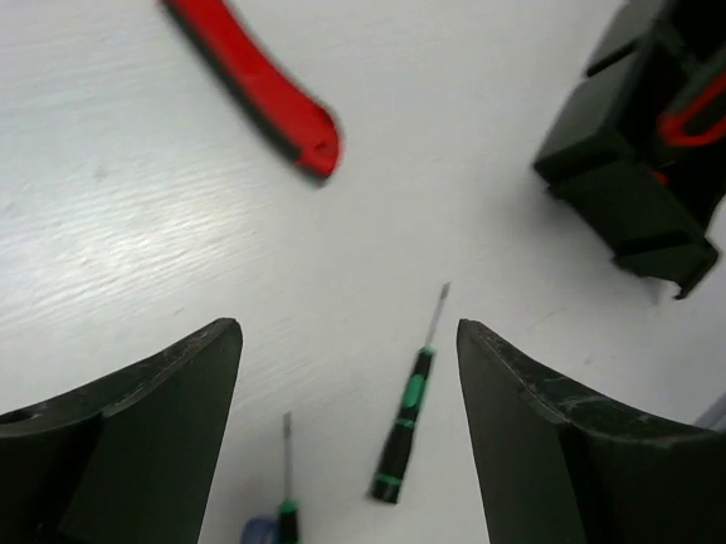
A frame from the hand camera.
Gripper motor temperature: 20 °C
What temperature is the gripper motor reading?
20 °C
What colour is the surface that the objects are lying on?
The surface is a pale greyish white.
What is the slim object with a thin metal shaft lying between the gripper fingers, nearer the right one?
A small screwdriver
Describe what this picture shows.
Between two dark gripper fingers, a pale tabletop holds two small screwdrivers, a red and black handle-like object, a dark container at the upper right and a bit of something blue at the bottom edge.
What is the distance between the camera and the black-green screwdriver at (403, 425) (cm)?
31 centimetres
